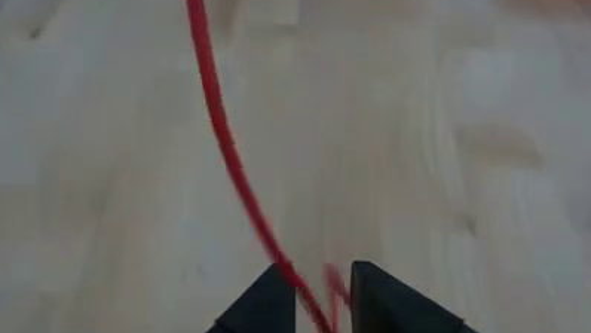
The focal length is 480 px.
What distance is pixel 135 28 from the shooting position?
0.325 meters

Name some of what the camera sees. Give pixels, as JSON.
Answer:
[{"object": "loose strand", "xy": [229, 153]}]

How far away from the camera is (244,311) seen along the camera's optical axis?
74mm

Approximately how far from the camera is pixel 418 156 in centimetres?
24.6

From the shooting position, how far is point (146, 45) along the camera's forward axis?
12.27 inches

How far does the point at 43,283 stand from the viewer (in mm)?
195

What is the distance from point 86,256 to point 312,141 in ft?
0.402

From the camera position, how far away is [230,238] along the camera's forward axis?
211mm

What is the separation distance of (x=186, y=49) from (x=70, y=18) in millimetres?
95

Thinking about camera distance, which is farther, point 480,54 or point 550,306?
point 480,54

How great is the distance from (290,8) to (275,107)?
105 mm

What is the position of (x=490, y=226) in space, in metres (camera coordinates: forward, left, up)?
(0.217, -0.087, -0.027)

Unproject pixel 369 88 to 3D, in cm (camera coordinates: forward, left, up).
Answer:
(28.3, -4.2, 4.5)

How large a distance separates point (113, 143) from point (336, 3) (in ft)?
0.606

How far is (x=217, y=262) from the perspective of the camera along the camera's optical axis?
0.203m

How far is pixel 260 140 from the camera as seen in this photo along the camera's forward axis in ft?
0.831

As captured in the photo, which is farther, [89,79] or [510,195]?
[89,79]

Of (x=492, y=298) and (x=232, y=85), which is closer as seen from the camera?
(x=492, y=298)
